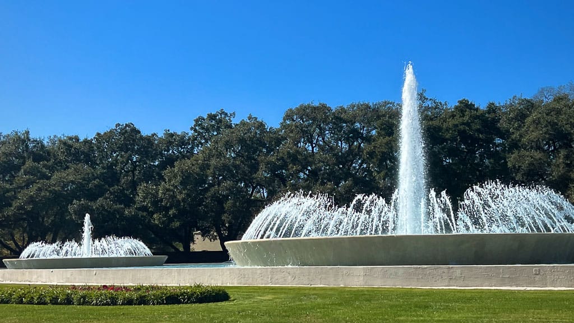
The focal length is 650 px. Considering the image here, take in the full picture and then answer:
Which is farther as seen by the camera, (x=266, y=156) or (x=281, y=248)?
(x=266, y=156)

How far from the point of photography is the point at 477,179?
37.2 meters

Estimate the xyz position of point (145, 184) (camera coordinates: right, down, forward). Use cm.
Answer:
(-885, 145, 4053)

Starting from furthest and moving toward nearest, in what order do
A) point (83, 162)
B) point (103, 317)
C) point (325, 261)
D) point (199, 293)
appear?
point (83, 162) > point (325, 261) > point (199, 293) > point (103, 317)

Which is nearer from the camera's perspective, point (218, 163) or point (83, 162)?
point (218, 163)

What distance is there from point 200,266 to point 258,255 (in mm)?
6736

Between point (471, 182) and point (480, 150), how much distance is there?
234 cm

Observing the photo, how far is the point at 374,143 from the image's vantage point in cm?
3747

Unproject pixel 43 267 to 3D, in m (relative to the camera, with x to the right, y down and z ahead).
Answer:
(-8.99, 3.92, 23.92)

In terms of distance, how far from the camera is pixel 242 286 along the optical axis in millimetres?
16203

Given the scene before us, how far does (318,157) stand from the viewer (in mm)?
38594

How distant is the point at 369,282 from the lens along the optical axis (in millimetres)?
14953

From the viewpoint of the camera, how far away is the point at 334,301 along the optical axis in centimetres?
1180

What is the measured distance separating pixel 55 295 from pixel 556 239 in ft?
38.5

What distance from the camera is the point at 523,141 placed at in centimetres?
3544

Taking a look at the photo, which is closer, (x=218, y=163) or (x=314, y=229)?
(x=314, y=229)

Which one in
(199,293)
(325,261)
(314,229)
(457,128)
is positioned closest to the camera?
(199,293)

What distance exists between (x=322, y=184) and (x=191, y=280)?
21.2 meters

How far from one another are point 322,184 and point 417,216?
16.1 m

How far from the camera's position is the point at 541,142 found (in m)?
35.4

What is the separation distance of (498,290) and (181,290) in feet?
21.3

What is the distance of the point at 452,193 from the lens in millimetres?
36281

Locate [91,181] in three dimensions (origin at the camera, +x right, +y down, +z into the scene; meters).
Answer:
(-12.96, 1.35, 42.88)
